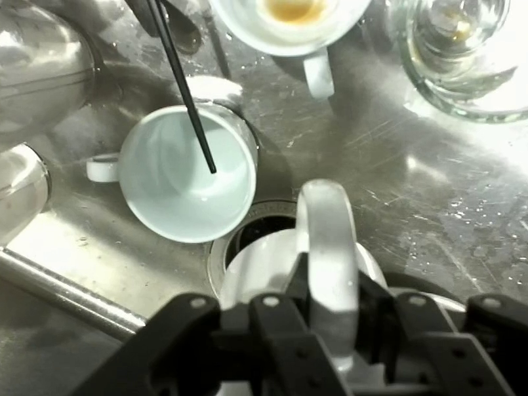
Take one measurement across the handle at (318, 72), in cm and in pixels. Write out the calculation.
Physical size ≈ 2.6 cm
Edges: (314, 52), (323, 98)
Apparent size = sqrt((323 - 314)^2 + (98 - 52)^2) = 47 px
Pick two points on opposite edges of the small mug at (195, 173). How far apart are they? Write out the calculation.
Physical size ≈ 8.7 cm
Edges: (136, 124), (245, 214)
Apparent size = sqrt((245 - 136)^2 + (214 - 124)^2) = 141 px
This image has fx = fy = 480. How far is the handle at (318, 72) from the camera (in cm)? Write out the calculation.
Distance from the camera = focal length * physical size / apparent size = 480 * 2.6 / 47 = 26.6 cm
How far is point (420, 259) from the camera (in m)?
0.367
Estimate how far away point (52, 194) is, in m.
0.399
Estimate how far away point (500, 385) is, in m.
0.084
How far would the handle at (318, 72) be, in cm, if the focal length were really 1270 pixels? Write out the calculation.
Distance from the camera = focal length * physical size / apparent size = 1270 * 2.6 / 47 = 70.3 cm
